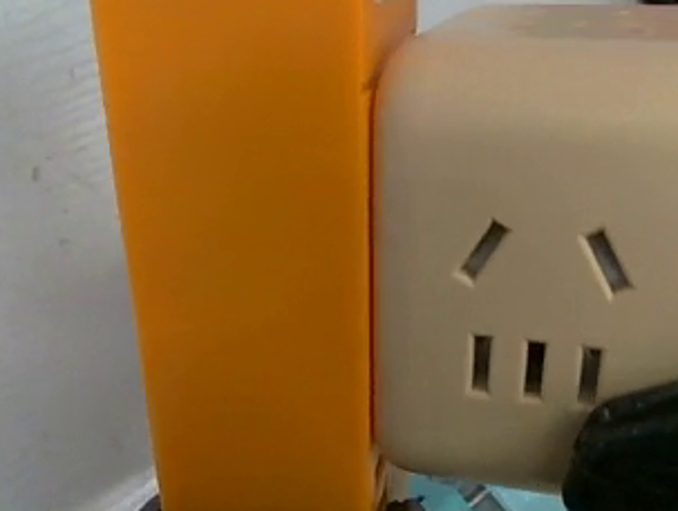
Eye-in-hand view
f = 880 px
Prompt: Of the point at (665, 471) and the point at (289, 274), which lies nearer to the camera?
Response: The point at (665, 471)

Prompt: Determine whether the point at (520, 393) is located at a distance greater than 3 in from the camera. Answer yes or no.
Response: Yes

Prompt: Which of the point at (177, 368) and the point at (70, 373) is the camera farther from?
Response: The point at (70, 373)

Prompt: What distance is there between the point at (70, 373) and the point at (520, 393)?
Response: 5.8 in

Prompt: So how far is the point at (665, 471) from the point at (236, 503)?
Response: 2.4 in

